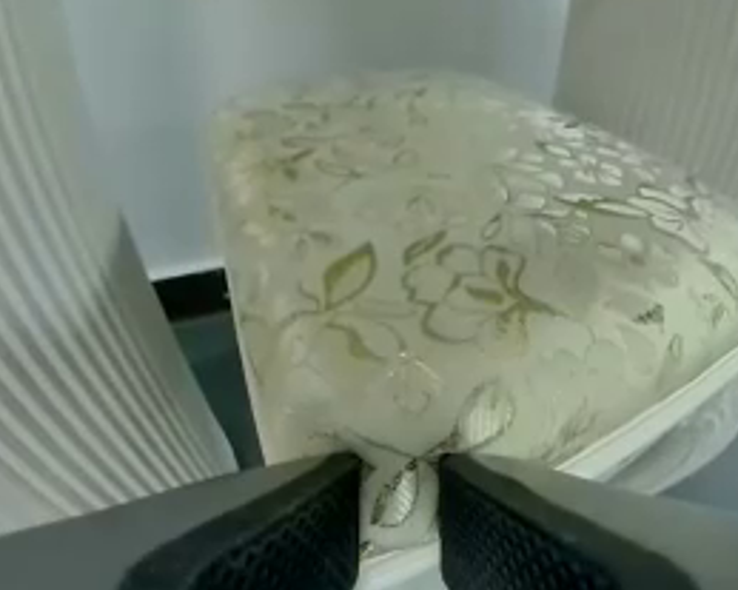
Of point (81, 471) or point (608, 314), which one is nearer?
point (608, 314)

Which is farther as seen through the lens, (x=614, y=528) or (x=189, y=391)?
(x=189, y=391)

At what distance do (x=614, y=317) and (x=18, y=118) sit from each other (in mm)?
245

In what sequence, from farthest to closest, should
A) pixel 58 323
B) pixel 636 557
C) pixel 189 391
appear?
pixel 189 391 > pixel 58 323 > pixel 636 557

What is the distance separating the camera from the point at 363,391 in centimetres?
11.5

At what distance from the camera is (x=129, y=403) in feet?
0.81

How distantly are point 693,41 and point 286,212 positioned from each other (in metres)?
0.32

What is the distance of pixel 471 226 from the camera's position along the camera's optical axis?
140 millimetres

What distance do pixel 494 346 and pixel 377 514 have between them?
5.5 centimetres

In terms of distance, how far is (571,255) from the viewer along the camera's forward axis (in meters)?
0.13

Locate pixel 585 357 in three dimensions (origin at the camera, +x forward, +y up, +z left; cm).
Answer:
(11.7, -1.9, -6.3)

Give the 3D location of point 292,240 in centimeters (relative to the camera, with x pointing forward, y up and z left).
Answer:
(14.2, 1.8, 2.6)

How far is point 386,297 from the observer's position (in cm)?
12.6

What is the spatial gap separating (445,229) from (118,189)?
0.56m

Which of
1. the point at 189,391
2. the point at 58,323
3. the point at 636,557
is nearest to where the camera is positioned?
the point at 636,557

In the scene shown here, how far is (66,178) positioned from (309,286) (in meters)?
0.16

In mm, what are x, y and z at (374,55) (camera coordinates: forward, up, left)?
(532, 326, -5)

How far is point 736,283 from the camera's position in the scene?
13.1 centimetres

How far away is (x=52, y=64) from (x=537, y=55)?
2.161 feet

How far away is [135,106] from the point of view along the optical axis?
0.48 m

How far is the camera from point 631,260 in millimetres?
133

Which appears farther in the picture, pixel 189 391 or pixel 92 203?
pixel 189 391

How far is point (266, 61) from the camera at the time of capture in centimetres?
49.6
